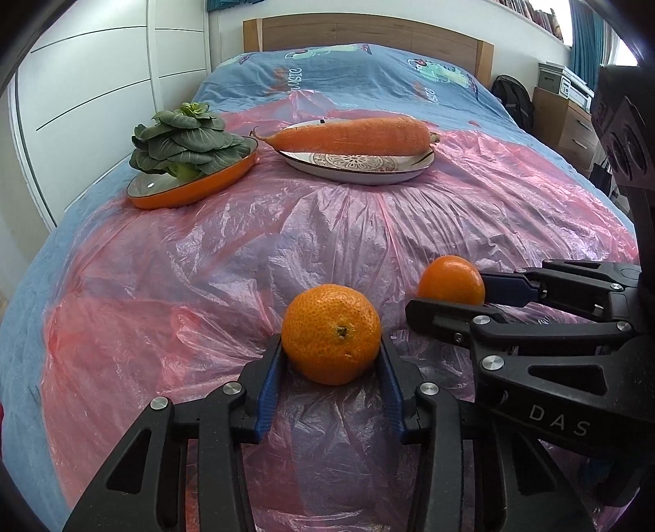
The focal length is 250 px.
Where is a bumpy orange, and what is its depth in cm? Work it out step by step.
Pixel: (330, 325)
Endpoints: (282, 325), (379, 344)
Size in pixels = √((379 − 282)² + (344 − 325)²) = 99 px
Real size ≈ 4.0 cm
Distance from the camera = focal length × real size ÷ size in pixels = 250 × 4.0 ÷ 99 = 10.1 cm
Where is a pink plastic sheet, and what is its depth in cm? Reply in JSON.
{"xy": [167, 300], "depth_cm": 11.7}
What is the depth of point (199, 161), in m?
0.209
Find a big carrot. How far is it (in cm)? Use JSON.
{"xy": [403, 135], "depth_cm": 23.5}
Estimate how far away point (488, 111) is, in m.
0.787
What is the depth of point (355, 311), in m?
0.096
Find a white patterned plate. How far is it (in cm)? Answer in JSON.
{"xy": [344, 169], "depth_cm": 22.1}
